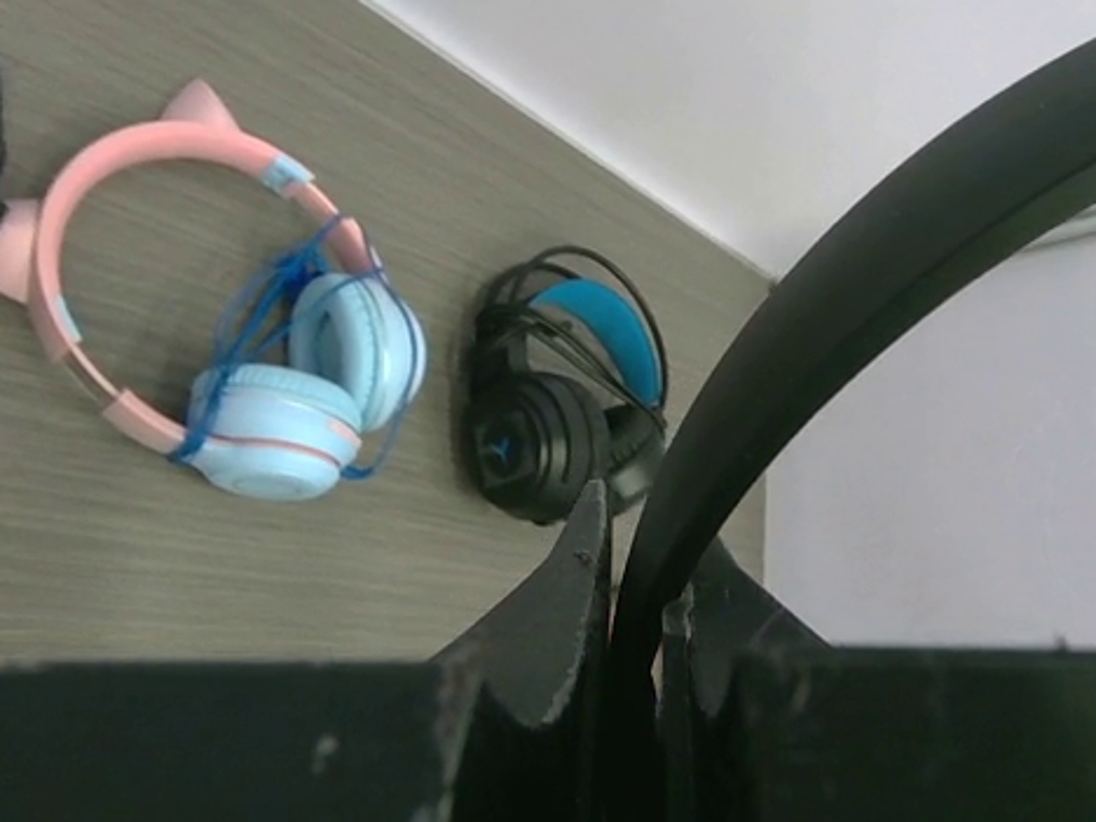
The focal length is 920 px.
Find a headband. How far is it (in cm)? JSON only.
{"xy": [197, 127], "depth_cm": 48.7}
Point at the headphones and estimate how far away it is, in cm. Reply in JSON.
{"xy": [539, 436], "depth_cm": 58.3}
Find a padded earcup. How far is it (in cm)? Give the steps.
Pixel: (352, 338)
Endpoints: (303, 294), (413, 393)
Apparent span = sqrt((413 - 303)**2 + (393 - 294)**2) = 148 px
Actual span ~ 8.2 cm
Distance = focal length * actual span / apparent span = 920 * 8.2 / 148 = 51.0 cm
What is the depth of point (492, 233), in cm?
69.2
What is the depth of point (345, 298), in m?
0.501
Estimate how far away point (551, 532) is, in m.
0.694
